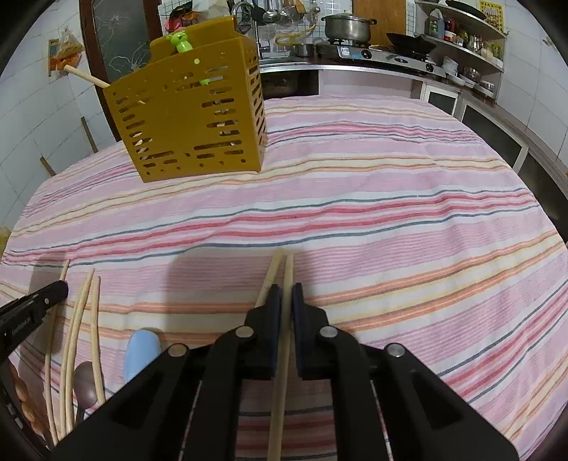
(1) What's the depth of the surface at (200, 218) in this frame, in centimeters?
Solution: around 16.6 cm
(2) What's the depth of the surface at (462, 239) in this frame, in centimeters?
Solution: around 12.8 cm
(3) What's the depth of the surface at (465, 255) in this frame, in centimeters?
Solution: around 12.0 cm
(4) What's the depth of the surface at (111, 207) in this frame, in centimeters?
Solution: around 19.4 cm
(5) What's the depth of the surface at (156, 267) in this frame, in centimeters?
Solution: around 14.0 cm
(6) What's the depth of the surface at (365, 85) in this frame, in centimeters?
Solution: around 83.4 cm
